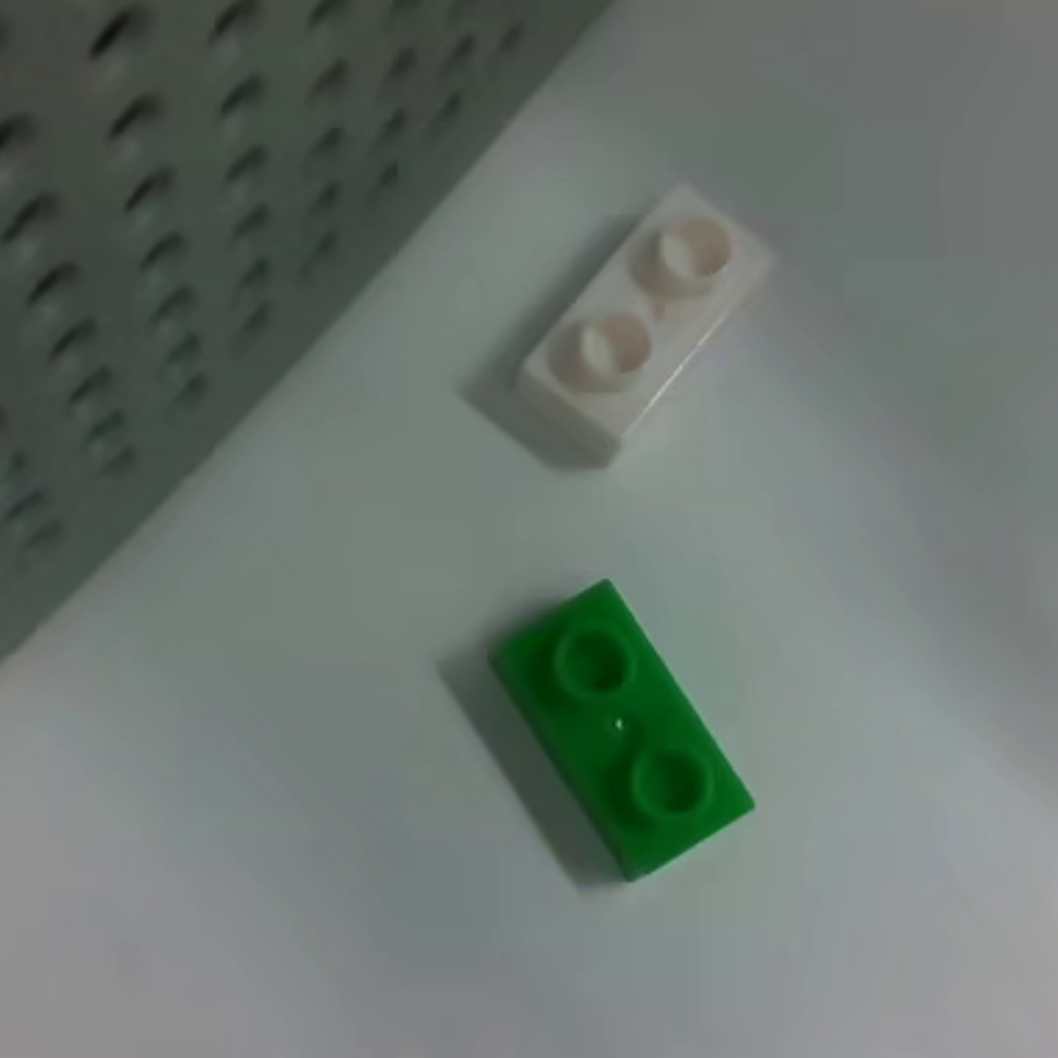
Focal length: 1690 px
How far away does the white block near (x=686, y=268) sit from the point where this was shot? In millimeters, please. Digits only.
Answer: 201
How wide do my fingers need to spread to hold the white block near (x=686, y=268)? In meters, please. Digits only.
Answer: 0.015
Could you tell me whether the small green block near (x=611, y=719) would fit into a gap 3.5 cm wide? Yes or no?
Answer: yes
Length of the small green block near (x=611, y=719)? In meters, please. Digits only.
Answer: 0.031
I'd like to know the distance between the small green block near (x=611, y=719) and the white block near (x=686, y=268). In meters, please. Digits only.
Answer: 0.055
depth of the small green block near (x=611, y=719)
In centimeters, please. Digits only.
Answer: 19.1
